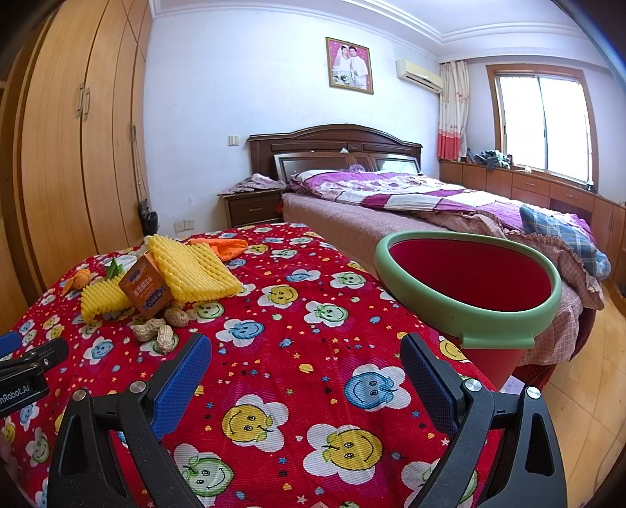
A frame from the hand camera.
Query: Which of these is closer to the viewer: the bed at pixel (x=430, y=203) or the nightstand at pixel (x=250, y=207)?
[A] the nightstand
[B] the bed
Result: B
Query: Could you estimate how far point (x=391, y=466) is from the camera?
[A] 149 millimetres
[B] 78 millimetres
Result: B
Query: Camera distance of the peanuts at pixel (x=165, y=340)?
[A] 84 millimetres
[B] 162 millimetres
Result: B
Query: Which is further into the scene, point (x=453, y=245) or point (x=377, y=377)?
[A] point (x=453, y=245)
[B] point (x=377, y=377)
Result: A
